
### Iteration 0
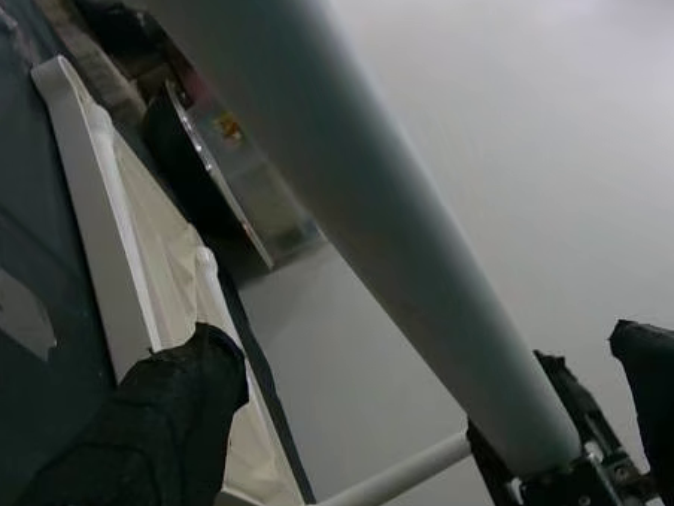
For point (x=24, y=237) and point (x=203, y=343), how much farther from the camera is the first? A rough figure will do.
Approximately 374 mm.


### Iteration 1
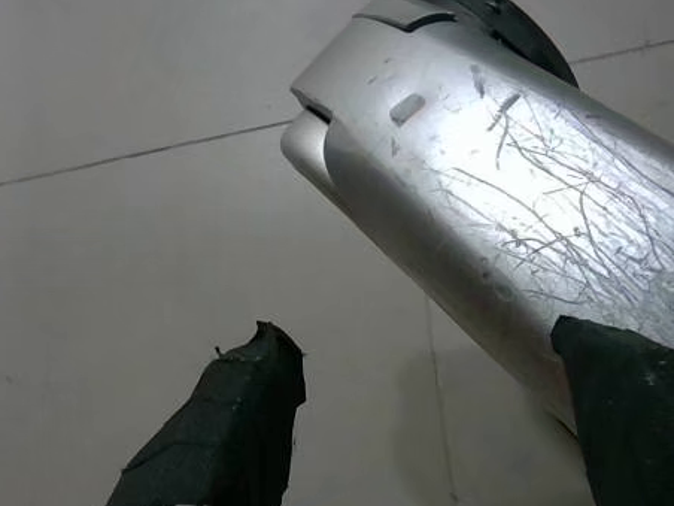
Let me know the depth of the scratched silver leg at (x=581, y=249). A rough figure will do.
That's 121 mm.

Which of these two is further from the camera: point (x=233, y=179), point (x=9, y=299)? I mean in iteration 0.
I think point (x=233, y=179).

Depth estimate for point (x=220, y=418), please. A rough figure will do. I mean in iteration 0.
That's 95 mm.

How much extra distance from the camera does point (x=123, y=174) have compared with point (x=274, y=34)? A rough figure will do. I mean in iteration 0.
Looks like 605 mm.

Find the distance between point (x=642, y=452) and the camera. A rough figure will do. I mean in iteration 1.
71 mm from the camera.

